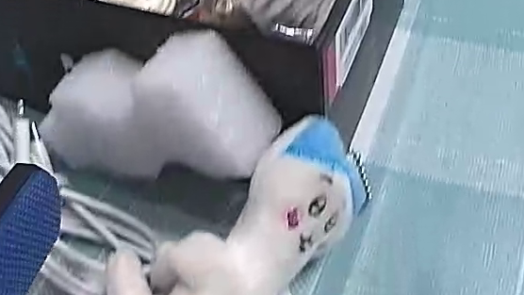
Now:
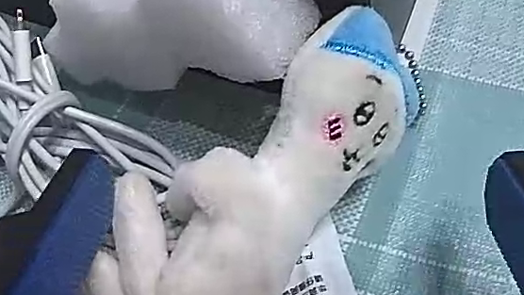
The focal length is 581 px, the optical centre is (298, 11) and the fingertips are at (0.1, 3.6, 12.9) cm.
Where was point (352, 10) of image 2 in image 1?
[308, 121]
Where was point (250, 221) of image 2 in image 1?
[222, 291]
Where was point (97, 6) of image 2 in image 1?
[92, 107]
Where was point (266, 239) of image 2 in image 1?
out of view
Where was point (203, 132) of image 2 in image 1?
[180, 214]
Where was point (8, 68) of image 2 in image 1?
[7, 151]
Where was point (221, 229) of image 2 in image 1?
out of view
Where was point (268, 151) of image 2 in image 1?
[237, 235]
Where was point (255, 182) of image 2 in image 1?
[227, 260]
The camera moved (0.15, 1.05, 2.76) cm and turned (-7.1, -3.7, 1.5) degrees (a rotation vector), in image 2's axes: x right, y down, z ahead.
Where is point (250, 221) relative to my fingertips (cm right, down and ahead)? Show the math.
Same point in image 1: (222, 291)
Lens distortion: too large to triangulate
Depth ≈ 11.1 cm
Right of the camera ≈ -1.0 cm
Down from the camera ≈ 4.2 cm
From the fingertips = (right, down, depth) − fingertips = (-1.0, 4.2, 11.1) − (0.1, 3.6, 12.9) = (-1.1, 0.6, -1.8) cm
Between the fingers? yes
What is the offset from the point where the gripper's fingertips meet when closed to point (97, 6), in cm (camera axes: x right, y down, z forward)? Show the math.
Same point in image 1: (92, 107)
Lens distortion: too large to triangulate
Depth ≈ 14.1 cm
Right of the camera ≈ -5.1 cm
Down from the camera ≈ -0.1 cm
From the fingertips = (right, down, depth) − fingertips = (-5.1, -0.1, 14.1) − (0.1, 3.6, 12.9) = (-5.2, -3.7, 1.2) cm
Between the fingers? no
